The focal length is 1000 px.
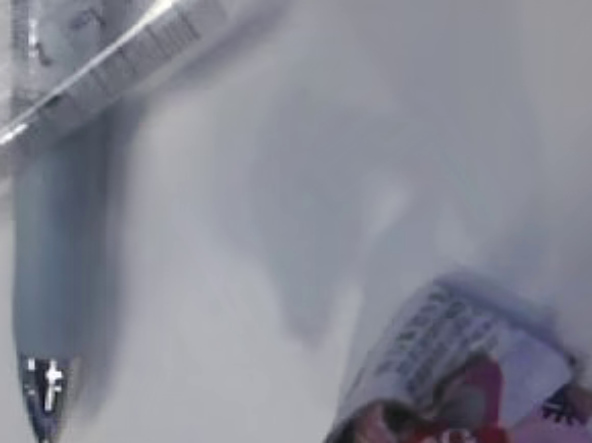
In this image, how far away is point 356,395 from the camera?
125mm

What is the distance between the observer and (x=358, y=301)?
15.1 cm

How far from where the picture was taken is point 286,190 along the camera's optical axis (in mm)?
151

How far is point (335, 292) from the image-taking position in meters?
0.152

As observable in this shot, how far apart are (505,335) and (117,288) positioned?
2.41 inches

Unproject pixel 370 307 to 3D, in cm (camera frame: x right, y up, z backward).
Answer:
(1.1, -1.3, -15.1)

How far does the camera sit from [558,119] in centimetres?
13.7

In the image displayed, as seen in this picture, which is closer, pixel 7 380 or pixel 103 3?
pixel 103 3

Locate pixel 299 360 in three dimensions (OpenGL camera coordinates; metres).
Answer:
(0.000, -0.022, -0.156)

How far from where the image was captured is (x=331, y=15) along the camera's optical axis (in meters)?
0.143

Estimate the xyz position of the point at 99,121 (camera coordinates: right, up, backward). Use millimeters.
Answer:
(-28, 14, -151)

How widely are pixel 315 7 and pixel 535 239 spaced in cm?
4.5

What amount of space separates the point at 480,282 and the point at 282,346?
0.108 feet

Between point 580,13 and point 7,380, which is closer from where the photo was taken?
point 580,13

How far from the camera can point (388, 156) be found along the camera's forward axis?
0.476ft

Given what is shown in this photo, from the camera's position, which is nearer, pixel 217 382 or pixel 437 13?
pixel 437 13

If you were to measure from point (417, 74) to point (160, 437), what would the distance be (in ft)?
0.237

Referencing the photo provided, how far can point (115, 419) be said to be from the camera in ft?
0.548

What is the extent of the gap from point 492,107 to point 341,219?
0.091 feet

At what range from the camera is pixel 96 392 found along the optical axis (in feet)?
0.548
